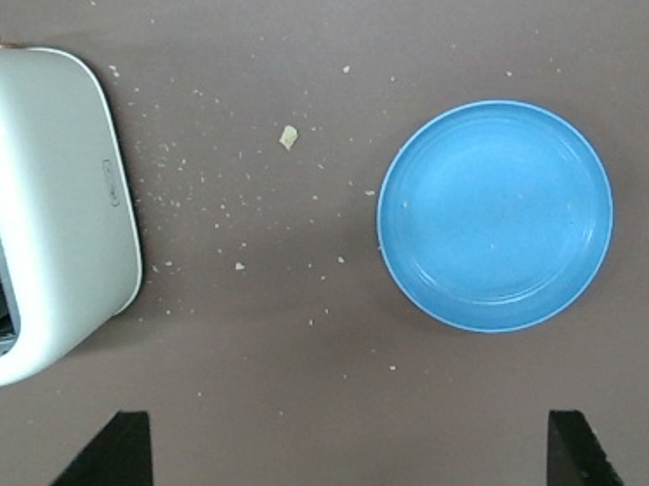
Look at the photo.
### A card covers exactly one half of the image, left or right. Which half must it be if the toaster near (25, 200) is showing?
right

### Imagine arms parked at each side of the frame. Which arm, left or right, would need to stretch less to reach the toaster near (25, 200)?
left

